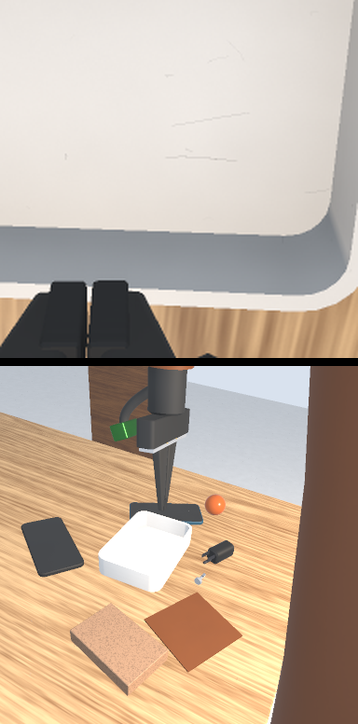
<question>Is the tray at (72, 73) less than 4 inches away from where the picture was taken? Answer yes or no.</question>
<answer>no</answer>
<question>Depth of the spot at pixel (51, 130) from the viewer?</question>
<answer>7.5 inches</answer>
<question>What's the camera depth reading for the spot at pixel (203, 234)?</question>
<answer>8.0 inches</answer>
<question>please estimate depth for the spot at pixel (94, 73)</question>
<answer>7.2 inches</answer>
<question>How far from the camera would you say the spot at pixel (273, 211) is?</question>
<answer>7.9 inches</answer>
